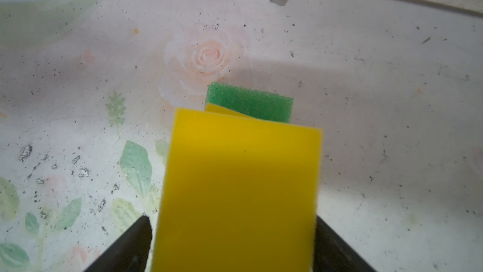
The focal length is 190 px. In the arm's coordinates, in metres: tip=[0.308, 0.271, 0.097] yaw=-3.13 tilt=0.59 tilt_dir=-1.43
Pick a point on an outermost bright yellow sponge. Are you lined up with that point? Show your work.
Outermost bright yellow sponge: at (236, 217)
Where the gripper would land: (226, 226)
Error right in the image ~ 0.006 m
Error up in the image ~ 0.009 m
Image right, in the arm's axes = (cos(yaw), sin(yaw)) = (cos(-3.13), sin(-3.13)) = (-1.000, -0.012)
Image up, in the arm's axes = (-sin(yaw), cos(yaw)) = (0.012, -1.000)
Move = error right * image right + error up * image up = 0.006 * (-1.000, -0.012) + 0.009 * (0.012, -1.000) = (-0.006, -0.009) m
Target = tip + move = (0.308, 0.271) + (-0.006, -0.009) = (0.302, 0.262) m
Length of the move = sqrt((-0.006)**2 + (-0.009)**2) = 0.011 m
Lined up (within 0.02 m)? 0.011 < 0.02, so yes
